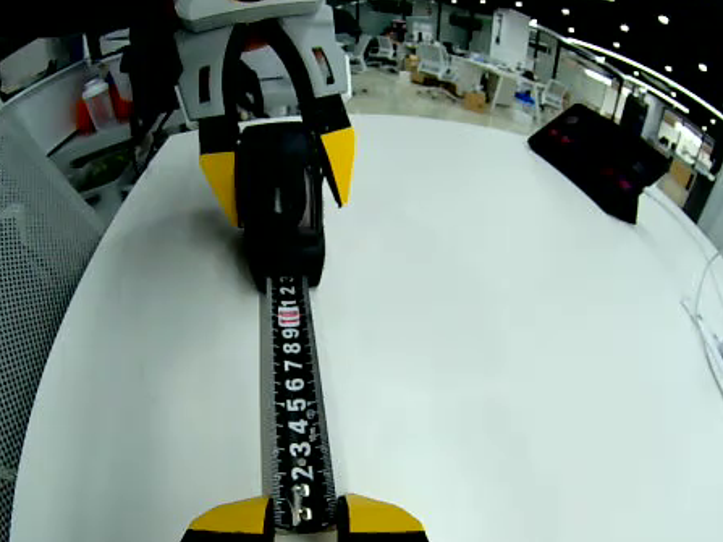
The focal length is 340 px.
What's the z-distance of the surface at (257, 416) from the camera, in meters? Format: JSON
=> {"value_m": 0.138}
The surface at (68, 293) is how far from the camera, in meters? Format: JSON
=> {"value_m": 0.201}
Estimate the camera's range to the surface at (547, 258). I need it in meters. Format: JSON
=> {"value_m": 0.263}
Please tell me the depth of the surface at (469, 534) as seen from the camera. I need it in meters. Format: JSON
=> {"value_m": 0.107}
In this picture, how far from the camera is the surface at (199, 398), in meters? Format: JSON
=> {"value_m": 0.141}
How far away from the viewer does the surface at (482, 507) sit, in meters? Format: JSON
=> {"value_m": 0.117}
